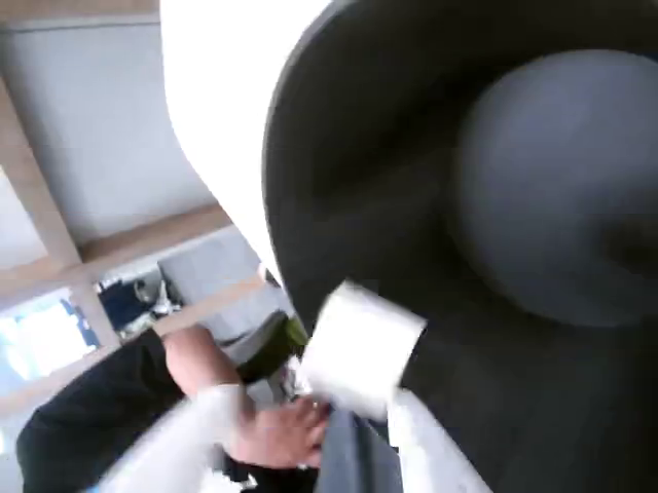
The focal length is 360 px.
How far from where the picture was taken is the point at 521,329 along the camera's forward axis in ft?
0.538

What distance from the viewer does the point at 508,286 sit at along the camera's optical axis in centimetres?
17.2

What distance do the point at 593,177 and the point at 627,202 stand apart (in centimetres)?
1.5

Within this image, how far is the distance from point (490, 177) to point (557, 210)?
0.098 feet

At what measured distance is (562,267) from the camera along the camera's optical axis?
15.2cm

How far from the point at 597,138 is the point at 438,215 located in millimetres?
69

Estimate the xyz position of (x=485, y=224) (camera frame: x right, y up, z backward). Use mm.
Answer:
(88, 22, -170)

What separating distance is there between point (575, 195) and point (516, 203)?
2.1 cm

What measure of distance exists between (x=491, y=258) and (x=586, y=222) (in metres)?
0.041

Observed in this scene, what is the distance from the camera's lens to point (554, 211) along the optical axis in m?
0.147

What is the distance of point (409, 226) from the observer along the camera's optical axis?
7.05 inches

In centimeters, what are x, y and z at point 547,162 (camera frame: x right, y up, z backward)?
(9.8, 4.3, -14.2)

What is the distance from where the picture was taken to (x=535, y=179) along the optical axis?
148 mm

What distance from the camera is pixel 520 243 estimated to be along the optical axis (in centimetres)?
16.2

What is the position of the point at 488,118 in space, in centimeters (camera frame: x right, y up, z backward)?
(8.0, 6.4, -15.2)

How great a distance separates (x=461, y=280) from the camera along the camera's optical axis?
0.589 feet

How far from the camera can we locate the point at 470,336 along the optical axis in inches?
6.55
